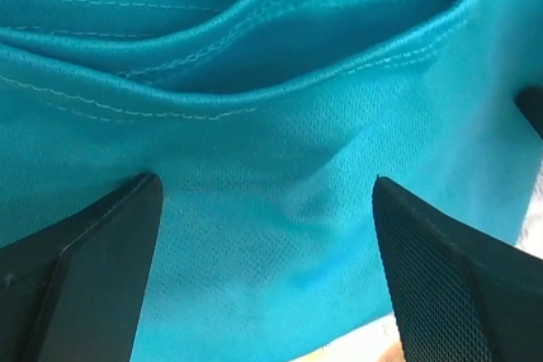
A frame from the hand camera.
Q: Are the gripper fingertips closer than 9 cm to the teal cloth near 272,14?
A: yes
